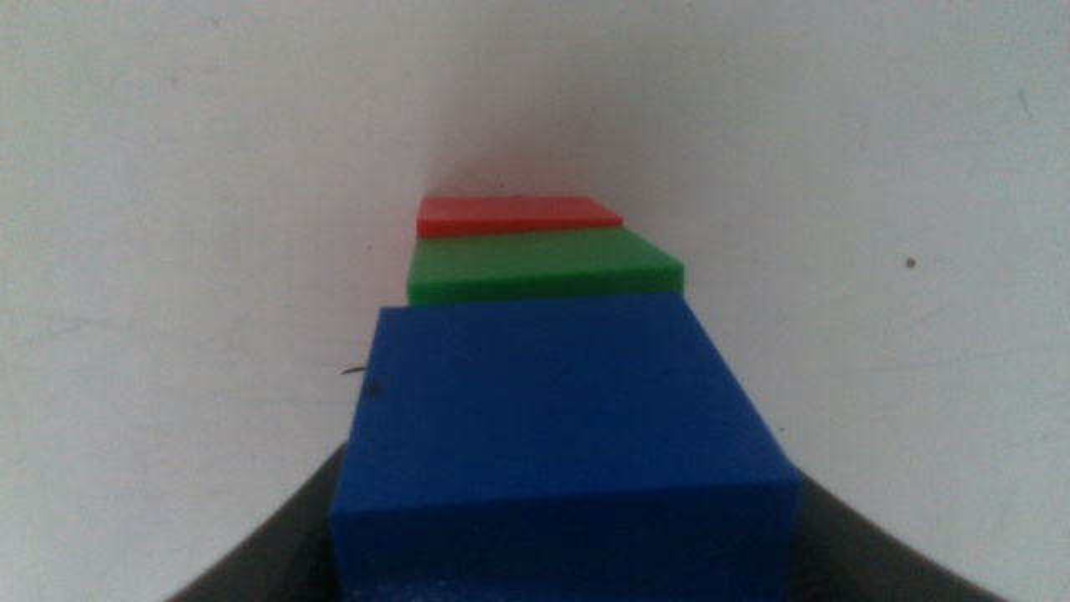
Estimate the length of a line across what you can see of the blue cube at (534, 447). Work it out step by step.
Real size: about 5.9 cm
Opposite edges: (348, 447), (778, 447)
Size in pixels = 778 - 348 = 430 px
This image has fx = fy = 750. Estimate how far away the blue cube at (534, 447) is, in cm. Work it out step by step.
Distance from the camera = focal length * real size / size in pixels = 750 * 5.9 / 430 = 10.3 cm
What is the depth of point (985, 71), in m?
0.232
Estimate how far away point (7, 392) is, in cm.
21.6
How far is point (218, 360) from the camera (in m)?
0.221
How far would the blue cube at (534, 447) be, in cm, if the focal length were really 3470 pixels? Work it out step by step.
Distance from the camera = focal length * real size / size in pixels = 3470 * 5.9 / 430 = 47.6 cm
